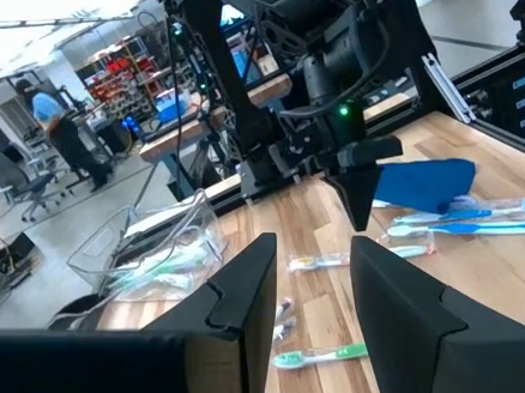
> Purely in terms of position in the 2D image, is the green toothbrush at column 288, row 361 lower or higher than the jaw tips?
In the 2D image, the green toothbrush at column 288, row 361 appears lower than the jaw tips.
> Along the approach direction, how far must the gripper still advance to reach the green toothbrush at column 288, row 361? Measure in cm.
Close to 23.0 cm.
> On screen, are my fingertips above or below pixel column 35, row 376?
In the frame, the fingertips are above pixel column 35, row 376.
